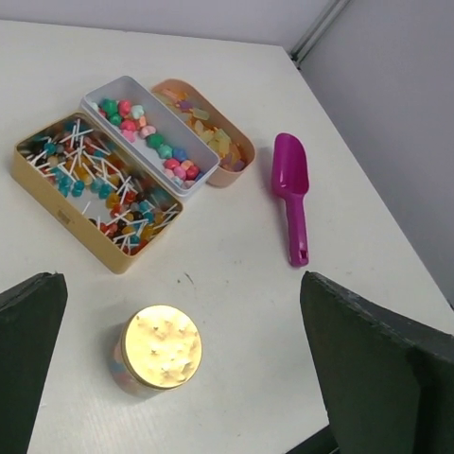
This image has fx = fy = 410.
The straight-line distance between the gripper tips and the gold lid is twenty-seven centimetres.
